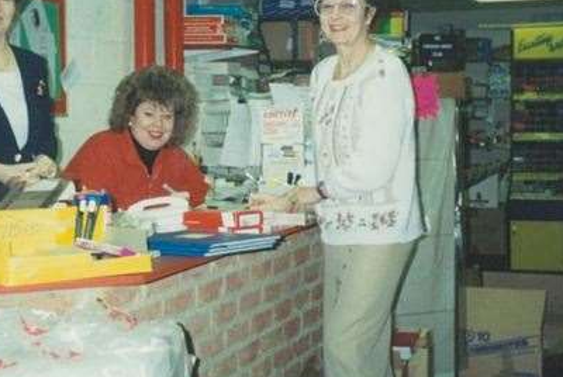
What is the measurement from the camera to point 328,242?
117 inches

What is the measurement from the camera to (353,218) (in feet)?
9.47

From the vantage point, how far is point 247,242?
2690mm

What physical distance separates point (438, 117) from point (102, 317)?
2811 mm

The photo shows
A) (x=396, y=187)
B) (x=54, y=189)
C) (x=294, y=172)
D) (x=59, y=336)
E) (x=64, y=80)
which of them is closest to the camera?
(x=59, y=336)

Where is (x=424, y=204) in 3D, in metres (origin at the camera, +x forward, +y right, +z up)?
(4.50, 0.67, -0.08)

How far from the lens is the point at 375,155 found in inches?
110

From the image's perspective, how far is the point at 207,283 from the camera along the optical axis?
2.79m

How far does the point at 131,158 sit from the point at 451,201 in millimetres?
1694

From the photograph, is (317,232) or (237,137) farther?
(237,137)

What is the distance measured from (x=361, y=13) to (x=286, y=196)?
25.2 inches

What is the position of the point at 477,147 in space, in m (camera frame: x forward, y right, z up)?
(10.45, 2.12, 0.45)

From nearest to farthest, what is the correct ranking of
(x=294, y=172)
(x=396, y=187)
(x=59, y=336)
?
1. (x=59, y=336)
2. (x=396, y=187)
3. (x=294, y=172)

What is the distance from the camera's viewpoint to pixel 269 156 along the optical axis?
12.4 ft

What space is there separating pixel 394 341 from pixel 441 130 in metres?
1.08

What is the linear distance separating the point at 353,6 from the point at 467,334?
7.64ft

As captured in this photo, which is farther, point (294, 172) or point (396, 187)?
point (294, 172)

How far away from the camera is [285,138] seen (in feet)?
12.3

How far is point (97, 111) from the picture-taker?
495 centimetres

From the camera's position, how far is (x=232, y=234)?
278cm

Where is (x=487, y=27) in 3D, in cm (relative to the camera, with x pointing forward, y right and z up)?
(1146, 245, 193)

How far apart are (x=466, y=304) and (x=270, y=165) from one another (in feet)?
5.07
